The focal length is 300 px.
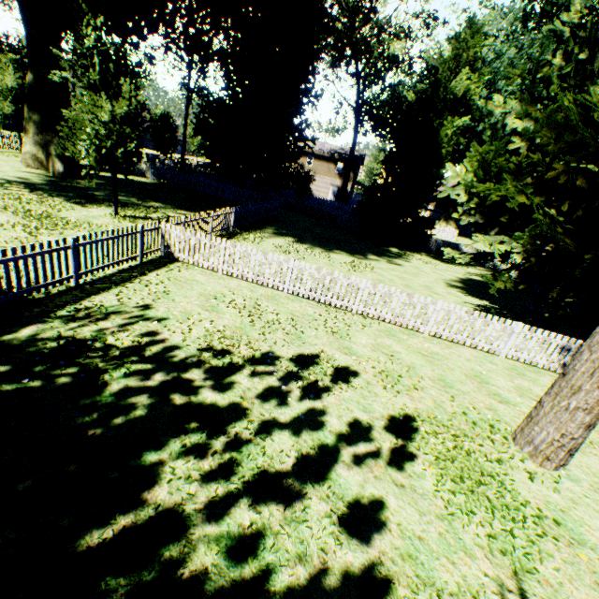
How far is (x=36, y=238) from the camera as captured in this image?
10.1 meters

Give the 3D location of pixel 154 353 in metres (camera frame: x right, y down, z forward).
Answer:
(-3.03, 1.13, 6.29)

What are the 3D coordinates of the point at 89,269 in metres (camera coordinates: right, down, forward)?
(-6.34, -0.92, 9.04)

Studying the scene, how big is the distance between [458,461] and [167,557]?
4849 mm

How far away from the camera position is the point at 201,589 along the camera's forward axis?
3.10 metres

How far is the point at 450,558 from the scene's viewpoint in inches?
155

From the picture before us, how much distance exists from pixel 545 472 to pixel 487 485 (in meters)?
1.62

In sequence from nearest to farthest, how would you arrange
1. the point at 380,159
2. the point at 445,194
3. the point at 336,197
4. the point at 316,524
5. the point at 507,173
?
1. the point at 316,524
2. the point at 507,173
3. the point at 445,194
4. the point at 336,197
5. the point at 380,159

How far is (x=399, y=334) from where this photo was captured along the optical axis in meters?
9.74

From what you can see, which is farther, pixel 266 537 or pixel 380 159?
pixel 380 159

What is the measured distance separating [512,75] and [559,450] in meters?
11.0

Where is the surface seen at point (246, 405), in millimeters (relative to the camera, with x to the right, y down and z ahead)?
(-979, 1967, 5547)

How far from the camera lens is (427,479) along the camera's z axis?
4.97 metres

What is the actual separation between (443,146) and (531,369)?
18.9m

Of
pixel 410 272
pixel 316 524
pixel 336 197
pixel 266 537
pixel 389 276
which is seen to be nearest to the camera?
pixel 266 537

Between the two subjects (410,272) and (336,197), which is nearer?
(410,272)

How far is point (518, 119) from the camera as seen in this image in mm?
33969

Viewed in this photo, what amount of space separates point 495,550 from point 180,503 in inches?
171

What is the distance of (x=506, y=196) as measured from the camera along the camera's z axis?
11367 millimetres

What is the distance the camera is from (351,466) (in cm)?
487

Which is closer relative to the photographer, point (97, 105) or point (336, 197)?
point (97, 105)

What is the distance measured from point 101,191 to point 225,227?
9.82 metres

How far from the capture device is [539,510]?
488 cm
